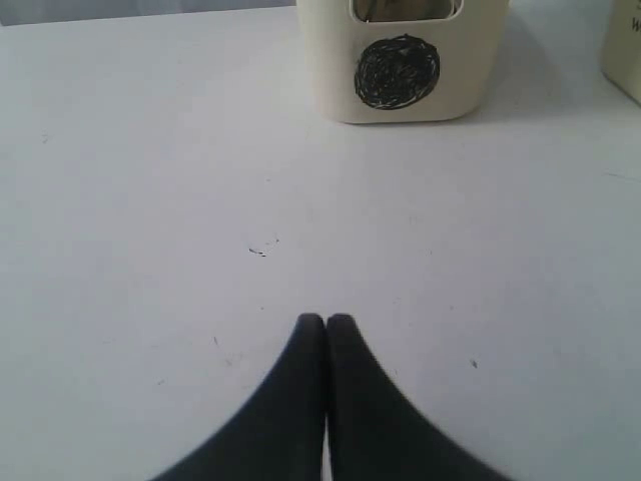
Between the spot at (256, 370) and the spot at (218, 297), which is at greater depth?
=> the spot at (218, 297)
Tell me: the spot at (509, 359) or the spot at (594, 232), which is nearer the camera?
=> the spot at (509, 359)
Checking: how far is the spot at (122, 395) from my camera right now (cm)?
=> 23.5 cm
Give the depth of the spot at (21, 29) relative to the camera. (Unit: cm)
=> 60.1 cm
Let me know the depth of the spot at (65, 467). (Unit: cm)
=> 21.1 cm
